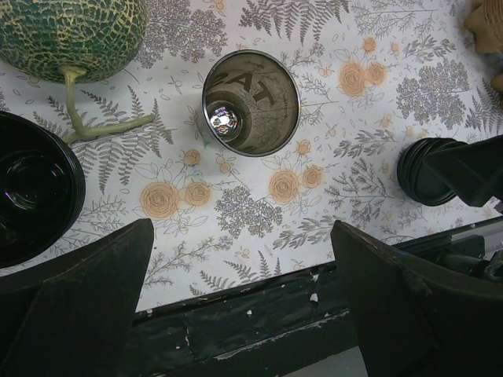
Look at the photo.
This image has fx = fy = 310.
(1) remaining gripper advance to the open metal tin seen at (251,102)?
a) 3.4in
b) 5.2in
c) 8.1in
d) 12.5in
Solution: c)
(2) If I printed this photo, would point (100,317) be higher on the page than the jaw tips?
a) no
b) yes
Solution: a)
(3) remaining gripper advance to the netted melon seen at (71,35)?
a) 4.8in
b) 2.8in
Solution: a)
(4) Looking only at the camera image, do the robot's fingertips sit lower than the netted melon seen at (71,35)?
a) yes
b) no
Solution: a)
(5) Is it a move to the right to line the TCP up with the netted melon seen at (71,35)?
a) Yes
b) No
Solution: b)
